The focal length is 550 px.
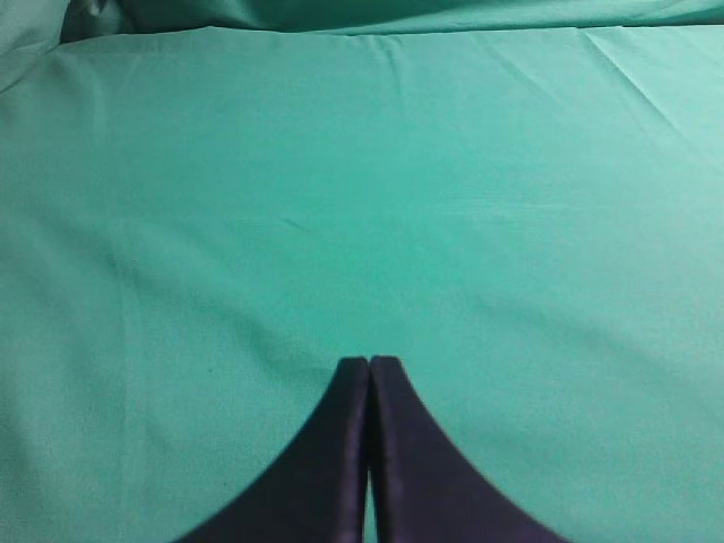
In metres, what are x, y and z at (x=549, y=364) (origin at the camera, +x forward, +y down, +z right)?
(0.288, 0.058, 0.096)

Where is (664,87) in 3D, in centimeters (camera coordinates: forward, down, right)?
(49.1, -14.5, 26.5)

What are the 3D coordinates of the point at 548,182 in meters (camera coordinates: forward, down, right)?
(0.393, -0.050, 0.131)

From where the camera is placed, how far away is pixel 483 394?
27.7 centimetres

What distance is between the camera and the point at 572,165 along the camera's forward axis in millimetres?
407

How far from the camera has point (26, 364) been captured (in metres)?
0.289

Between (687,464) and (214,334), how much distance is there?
0.784 feet

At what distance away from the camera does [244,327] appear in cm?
30.5

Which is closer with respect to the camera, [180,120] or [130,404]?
[130,404]

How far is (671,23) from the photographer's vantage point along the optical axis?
59.4 centimetres

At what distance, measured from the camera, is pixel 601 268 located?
0.335m

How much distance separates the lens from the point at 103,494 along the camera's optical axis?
25.3 centimetres

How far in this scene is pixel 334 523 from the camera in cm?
6.4

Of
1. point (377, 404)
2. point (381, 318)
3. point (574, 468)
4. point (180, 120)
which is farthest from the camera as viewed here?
point (180, 120)

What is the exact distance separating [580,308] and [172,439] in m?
0.226

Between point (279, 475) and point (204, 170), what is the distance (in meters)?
0.355

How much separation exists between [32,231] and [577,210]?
0.352 m

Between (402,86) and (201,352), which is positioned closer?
(201,352)

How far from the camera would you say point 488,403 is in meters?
0.274

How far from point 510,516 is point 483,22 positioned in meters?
0.583

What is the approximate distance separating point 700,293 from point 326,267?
216 millimetres

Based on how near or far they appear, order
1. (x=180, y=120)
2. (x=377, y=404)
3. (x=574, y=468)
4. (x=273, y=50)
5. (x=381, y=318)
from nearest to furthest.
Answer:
(x=377, y=404)
(x=574, y=468)
(x=381, y=318)
(x=180, y=120)
(x=273, y=50)

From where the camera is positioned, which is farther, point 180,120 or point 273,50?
point 273,50
